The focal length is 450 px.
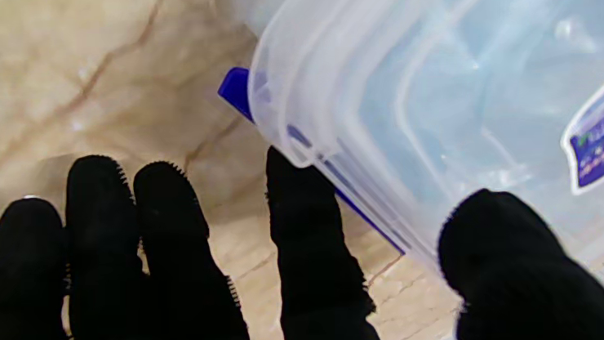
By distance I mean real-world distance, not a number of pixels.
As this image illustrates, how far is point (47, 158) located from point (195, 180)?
0.190 feet

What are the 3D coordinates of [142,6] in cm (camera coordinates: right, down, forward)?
(-4.8, -4.9, 12.9)

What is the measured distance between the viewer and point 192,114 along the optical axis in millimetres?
159

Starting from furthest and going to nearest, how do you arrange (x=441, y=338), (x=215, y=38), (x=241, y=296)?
1. (x=441, y=338)
2. (x=241, y=296)
3. (x=215, y=38)

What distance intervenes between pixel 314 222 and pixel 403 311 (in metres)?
0.270

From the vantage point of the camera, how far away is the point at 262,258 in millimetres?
233

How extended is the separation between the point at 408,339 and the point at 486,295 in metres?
0.356

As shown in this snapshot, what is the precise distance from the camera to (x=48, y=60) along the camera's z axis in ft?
0.405

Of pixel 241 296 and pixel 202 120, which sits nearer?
pixel 202 120

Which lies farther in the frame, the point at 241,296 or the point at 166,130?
the point at 241,296

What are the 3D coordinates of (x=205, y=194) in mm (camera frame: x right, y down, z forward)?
(-41, 10, 186)

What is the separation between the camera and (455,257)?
3.66 inches

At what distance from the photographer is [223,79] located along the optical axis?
0.158m

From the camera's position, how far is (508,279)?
7.7 cm

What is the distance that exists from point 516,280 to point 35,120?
135mm

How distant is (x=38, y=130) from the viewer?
0.133 m

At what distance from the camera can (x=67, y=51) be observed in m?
0.125

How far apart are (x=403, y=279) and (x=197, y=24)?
0.805 feet

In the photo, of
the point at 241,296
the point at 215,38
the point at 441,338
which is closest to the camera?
the point at 215,38

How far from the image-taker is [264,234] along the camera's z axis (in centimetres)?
22.3

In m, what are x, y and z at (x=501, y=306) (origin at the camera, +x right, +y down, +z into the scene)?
(0.031, 0.022, 0.075)

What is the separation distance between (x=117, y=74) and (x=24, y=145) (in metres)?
0.039
